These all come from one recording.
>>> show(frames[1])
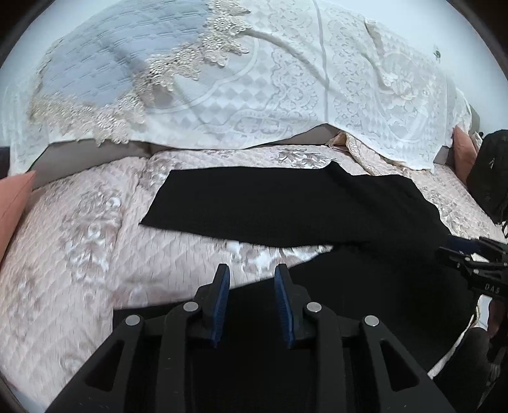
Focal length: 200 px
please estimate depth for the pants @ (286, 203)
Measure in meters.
Roughly 0.295 m

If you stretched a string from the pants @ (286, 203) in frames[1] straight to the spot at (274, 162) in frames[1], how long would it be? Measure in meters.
Roughly 0.152 m

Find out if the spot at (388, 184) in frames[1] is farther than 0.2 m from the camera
Yes

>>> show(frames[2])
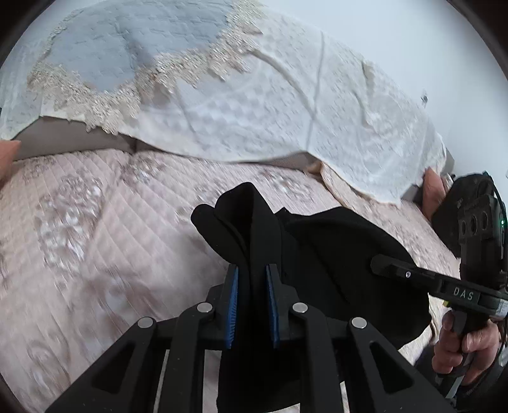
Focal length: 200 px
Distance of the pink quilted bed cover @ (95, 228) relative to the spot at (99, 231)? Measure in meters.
Roughly 0.013 m

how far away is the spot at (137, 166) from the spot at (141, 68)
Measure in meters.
Roughly 0.251 m

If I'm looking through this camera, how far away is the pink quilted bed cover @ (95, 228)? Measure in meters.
Roughly 0.237 m

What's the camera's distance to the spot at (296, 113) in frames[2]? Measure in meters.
Roughly 0.478 m

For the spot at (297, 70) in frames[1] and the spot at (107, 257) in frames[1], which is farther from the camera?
The spot at (297, 70) in frames[1]

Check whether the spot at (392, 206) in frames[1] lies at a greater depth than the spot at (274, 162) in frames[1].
No

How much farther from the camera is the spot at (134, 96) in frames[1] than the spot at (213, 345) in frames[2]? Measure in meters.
0.287 m

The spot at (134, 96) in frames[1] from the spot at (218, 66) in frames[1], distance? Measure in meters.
Roughly 0.219 m

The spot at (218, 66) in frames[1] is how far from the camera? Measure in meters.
Roughly 0.349 m

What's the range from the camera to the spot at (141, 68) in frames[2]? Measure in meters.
Roughly 0.310 m

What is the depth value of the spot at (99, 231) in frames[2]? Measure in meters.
Roughly 0.233 m

